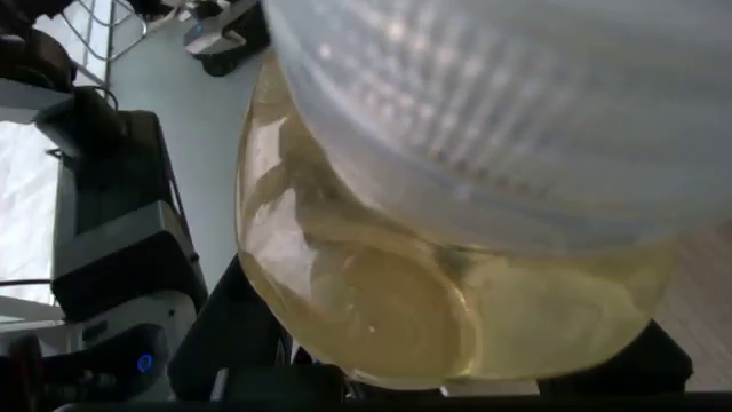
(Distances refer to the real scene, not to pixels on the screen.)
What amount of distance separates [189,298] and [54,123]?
0.917ft

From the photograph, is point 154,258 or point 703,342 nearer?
point 703,342

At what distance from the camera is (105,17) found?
2493 millimetres

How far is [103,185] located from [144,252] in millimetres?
126

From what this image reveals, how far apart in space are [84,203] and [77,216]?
2.0 centimetres

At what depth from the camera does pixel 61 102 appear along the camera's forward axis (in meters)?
0.455

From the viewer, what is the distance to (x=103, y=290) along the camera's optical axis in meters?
0.456

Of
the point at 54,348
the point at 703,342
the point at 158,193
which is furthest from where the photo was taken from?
the point at 158,193

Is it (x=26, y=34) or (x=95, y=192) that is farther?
(x=95, y=192)

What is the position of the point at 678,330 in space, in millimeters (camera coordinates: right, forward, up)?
(251, 296, -99)

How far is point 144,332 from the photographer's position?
0.434m

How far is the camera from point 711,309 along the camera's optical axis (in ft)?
0.968

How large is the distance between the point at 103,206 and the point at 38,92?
0.150 m

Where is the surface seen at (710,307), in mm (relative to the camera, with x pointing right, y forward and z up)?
(276, 296, -81)

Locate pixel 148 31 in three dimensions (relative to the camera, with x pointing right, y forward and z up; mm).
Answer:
(-1330, 2267, 1068)

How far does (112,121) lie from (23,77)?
0.347 feet

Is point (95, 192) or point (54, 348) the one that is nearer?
point (54, 348)

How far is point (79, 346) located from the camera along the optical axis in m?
0.402

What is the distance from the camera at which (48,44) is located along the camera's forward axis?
1.440 feet

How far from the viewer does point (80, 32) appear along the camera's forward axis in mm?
2417

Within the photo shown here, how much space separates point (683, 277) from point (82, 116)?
0.679 m

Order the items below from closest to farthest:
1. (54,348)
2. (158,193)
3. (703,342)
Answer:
(703,342), (54,348), (158,193)

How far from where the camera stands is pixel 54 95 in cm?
44.7
